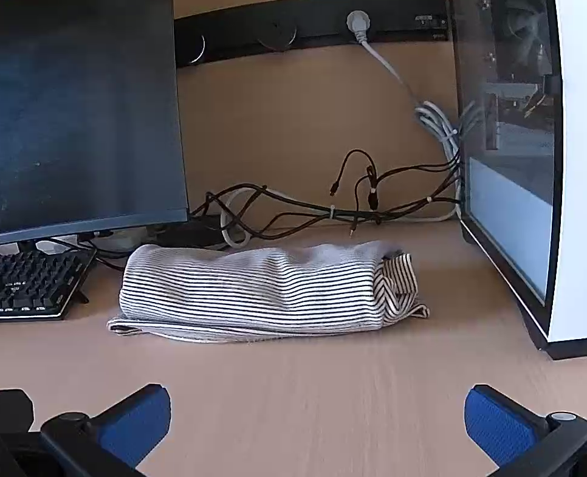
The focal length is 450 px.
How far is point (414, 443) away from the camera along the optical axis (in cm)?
28.0

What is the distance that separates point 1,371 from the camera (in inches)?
16.47

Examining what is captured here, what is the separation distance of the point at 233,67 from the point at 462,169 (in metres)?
0.414

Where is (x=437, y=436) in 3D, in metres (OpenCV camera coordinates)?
(0.103, 0.137, 0.285)

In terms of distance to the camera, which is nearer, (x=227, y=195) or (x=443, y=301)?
(x=443, y=301)

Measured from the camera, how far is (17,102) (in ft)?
1.896

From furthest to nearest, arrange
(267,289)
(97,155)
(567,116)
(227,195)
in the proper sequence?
1. (227,195)
2. (97,155)
3. (267,289)
4. (567,116)

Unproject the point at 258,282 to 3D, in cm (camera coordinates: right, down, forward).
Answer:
(-3.4, 4.2, 43.1)

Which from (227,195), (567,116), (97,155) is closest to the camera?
(567,116)

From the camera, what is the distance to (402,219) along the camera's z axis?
0.762 meters

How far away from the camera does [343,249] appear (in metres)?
0.443

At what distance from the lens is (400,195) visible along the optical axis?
0.755m

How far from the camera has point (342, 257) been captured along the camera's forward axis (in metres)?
0.425

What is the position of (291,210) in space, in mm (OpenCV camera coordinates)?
(-4, -47, 763)

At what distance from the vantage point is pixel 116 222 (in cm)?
58.5

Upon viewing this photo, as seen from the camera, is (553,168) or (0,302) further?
(0,302)

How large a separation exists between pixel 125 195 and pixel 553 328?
523 mm

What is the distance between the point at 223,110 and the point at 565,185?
58.2 centimetres

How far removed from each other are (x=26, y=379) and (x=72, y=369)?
0.057 metres

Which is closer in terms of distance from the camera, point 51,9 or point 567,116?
point 567,116

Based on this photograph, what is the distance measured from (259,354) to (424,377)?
15.1 centimetres

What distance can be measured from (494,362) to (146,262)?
35.7cm

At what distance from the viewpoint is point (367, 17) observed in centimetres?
65.7
